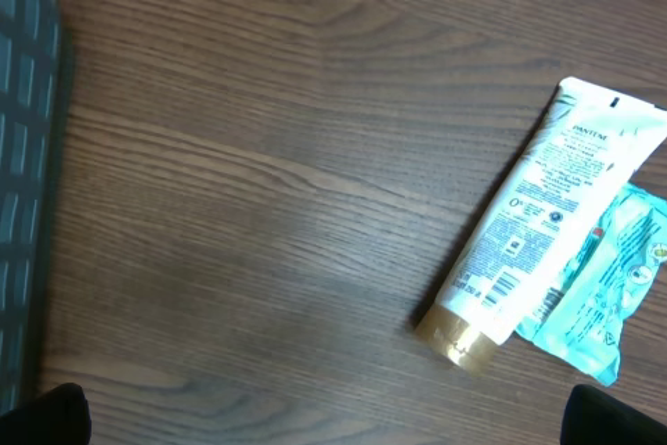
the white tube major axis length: 0.207 m
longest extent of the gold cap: 0.047 m
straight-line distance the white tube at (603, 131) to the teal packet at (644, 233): 0.070 m
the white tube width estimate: 0.060 m
